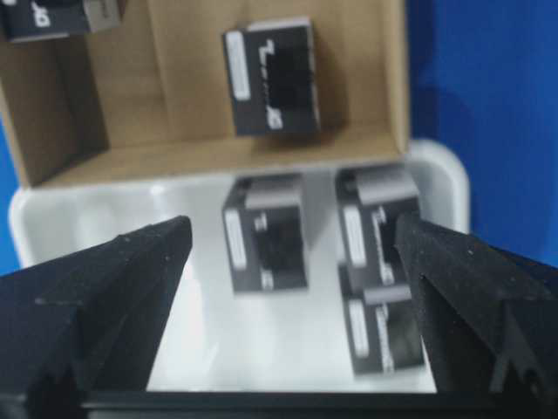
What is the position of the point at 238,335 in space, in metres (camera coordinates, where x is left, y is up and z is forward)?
(0.028, -0.090, 0.433)

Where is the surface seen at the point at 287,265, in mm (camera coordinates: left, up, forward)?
(-7, -30, 346)

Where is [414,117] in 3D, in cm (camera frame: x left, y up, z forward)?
(-8.9, 6.4, 36.2)

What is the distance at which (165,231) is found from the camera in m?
0.13

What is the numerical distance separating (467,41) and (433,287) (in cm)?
25.7

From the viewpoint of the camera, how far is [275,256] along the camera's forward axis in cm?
34.5

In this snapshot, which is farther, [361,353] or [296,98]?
[361,353]

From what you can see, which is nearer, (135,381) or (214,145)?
(135,381)

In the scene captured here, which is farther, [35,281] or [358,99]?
[358,99]

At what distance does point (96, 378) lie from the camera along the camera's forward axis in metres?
0.12

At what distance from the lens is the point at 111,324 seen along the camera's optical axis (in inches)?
4.23

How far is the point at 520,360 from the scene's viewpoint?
8.8 cm

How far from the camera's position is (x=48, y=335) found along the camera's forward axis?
82 mm

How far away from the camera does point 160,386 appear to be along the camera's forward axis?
457mm

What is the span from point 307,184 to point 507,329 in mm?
295

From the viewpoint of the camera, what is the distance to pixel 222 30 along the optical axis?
0.35 metres

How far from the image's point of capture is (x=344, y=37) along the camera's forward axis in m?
0.35

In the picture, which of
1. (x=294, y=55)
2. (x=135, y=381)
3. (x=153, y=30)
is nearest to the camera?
(x=135, y=381)

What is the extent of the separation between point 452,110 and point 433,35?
0.05 m

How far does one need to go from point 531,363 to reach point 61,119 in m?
0.34

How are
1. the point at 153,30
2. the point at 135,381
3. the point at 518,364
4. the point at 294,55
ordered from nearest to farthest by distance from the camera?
the point at 518,364
the point at 135,381
the point at 294,55
the point at 153,30

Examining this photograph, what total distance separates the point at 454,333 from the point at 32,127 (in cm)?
28.8

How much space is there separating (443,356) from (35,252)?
1.078 feet
